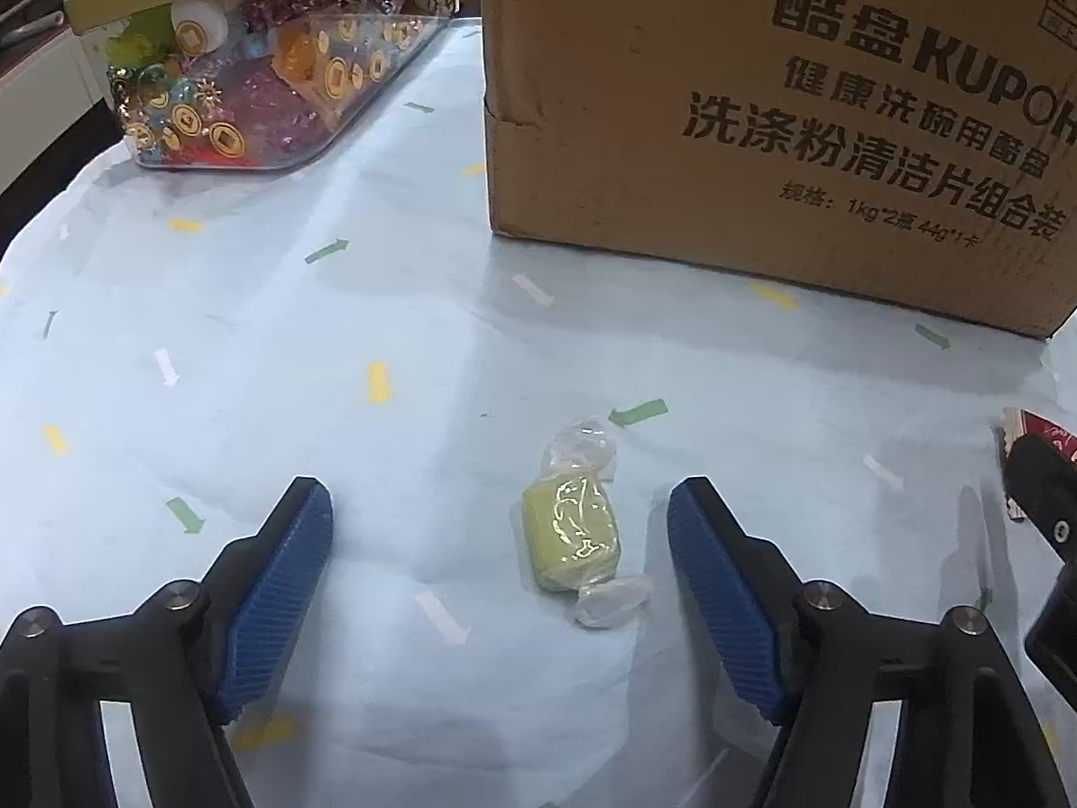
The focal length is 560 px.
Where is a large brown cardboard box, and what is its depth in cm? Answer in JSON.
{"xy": [799, 25], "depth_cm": 9.6}
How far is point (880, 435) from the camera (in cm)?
12.6
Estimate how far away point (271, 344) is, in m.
0.151
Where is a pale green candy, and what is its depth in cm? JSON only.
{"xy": [568, 518], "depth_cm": 11.1}
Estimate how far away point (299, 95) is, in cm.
19.4
